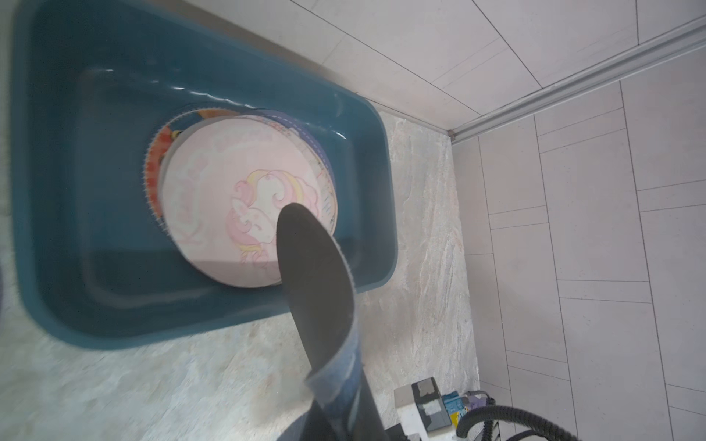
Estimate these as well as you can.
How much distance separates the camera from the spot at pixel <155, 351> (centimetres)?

23 centimetres

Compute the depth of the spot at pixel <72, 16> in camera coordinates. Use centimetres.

18 centimetres

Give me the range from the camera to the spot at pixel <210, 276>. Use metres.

0.26 metres

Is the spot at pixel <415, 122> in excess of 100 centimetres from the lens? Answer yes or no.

no

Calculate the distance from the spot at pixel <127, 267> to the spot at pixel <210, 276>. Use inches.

3 inches

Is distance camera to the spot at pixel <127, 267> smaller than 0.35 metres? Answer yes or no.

yes

